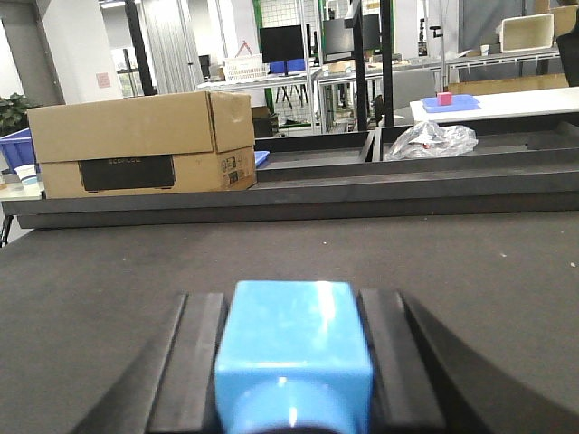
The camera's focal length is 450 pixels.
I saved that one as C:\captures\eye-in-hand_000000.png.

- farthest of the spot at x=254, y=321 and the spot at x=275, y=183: The spot at x=275, y=183
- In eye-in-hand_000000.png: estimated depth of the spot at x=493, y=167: 42.1 inches
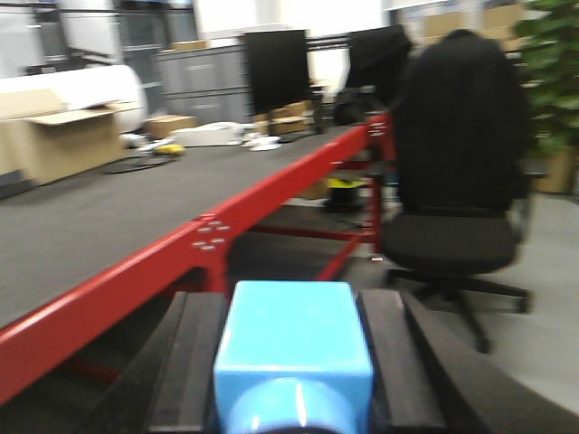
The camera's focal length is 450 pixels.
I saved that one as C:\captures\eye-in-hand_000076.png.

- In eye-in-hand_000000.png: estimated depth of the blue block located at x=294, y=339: 3.6 inches
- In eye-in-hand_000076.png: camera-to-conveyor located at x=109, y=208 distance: 53.3 inches
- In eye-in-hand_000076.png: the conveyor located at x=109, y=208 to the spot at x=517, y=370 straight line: 57.0 inches
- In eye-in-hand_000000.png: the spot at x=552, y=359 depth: 19.8 inches
